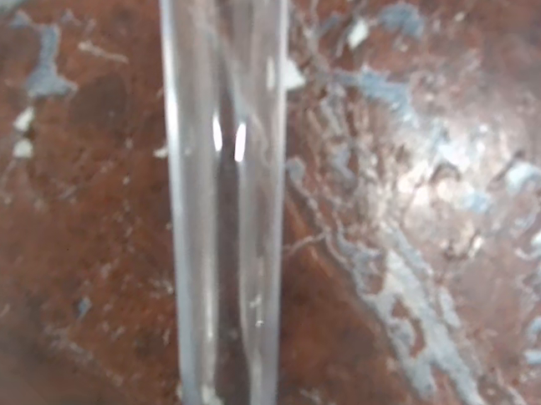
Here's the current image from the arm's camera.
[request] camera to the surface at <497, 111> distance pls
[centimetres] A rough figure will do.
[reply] 8 cm.
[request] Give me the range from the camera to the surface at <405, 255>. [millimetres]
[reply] 87 mm.
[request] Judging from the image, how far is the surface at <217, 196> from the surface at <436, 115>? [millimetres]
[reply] 32 mm.
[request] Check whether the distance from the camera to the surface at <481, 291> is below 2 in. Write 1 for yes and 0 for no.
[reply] 0
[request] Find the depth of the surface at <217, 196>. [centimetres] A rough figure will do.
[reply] 8 cm.
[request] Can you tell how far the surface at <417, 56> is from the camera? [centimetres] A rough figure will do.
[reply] 8 cm.
